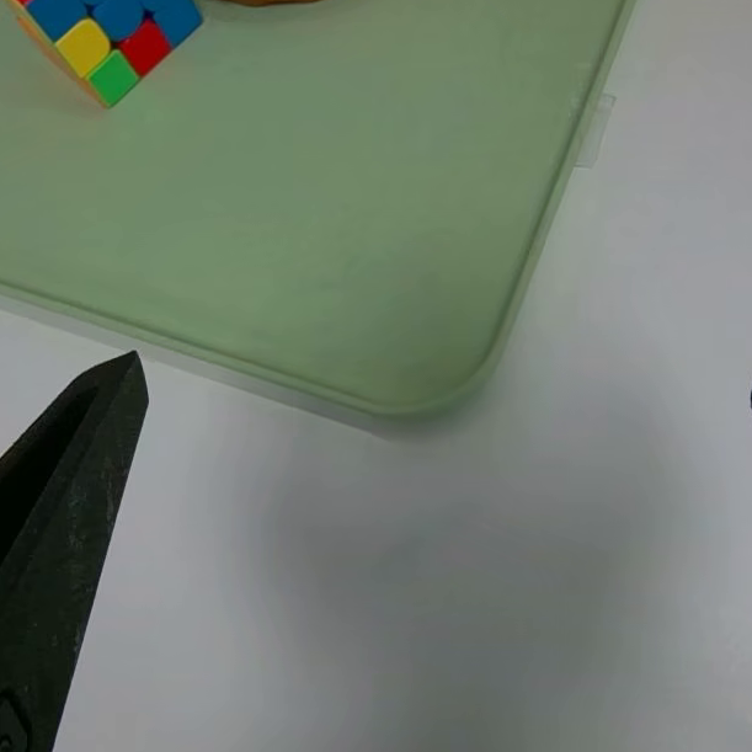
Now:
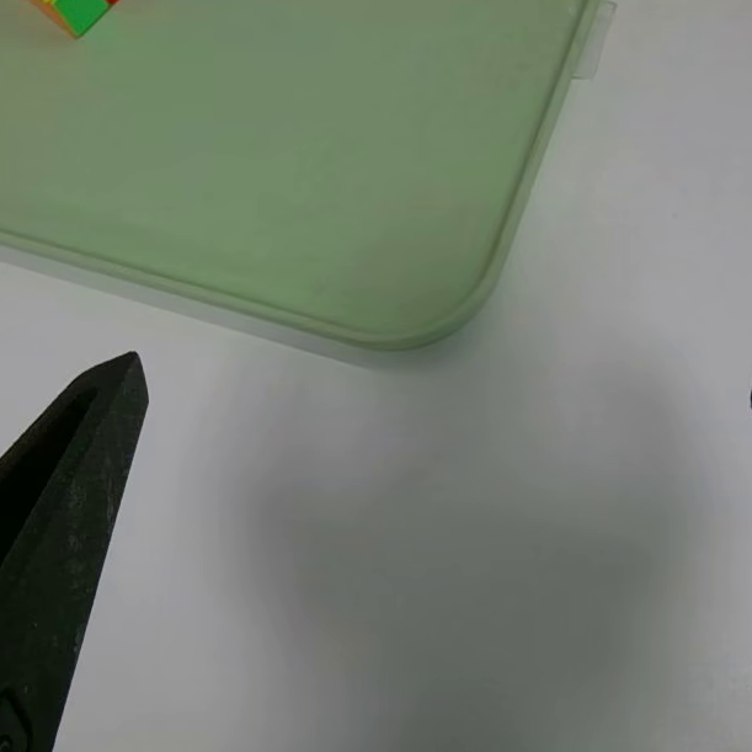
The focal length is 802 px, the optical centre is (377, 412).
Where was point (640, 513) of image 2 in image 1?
[633, 580]
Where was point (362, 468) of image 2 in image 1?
[372, 529]
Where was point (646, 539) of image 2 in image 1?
[639, 605]
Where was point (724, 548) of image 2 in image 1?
[711, 615]
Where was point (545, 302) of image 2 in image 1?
[547, 376]
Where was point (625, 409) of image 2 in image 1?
[621, 480]
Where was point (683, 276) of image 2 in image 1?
[676, 356]
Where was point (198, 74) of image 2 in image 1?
[223, 147]
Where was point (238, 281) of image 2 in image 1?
[257, 346]
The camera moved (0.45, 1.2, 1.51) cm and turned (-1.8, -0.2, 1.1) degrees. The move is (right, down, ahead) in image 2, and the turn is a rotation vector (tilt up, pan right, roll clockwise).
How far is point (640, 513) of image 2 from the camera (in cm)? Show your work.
Match in image 1: (633, 580)
Lens distortion: small
Corrected for the turn = (633, 580) rotated by (1.8, 0.2, -1.1) degrees = (637, 549)
Shift in y = 549 − 513 = 36 px
Pixels from centre = 549 − 412 = 137 px
Depth = (focal length × move down − pixels from centre × move ahead) ÷ shift = (802 × 1.2 − 137 × 1.51) ÷ 36 = (962.4 − 206.87) ÷ 36 = 755.53 ÷ 36 = 21.0 cm
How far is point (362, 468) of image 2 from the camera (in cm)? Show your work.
Match in image 1: (372, 529)
Lens distortion: small
Corrected for the turn = (372, 529) rotated by (1.8, 0.2, -1.1) degrees = (377, 503)
Shift in y = 503 − 468 = 35 px
Pixels from centre = 503 − 412 = 91 px
Depth = (focal length × move down − pixels from centre × move ahead) ÷ shift = (802 × 1.2 − 91 × 1.51) ÷ 35 = (962.4 − 137.41) ÷ 35 = 824.99 ÷ 35 = 23.6 cm
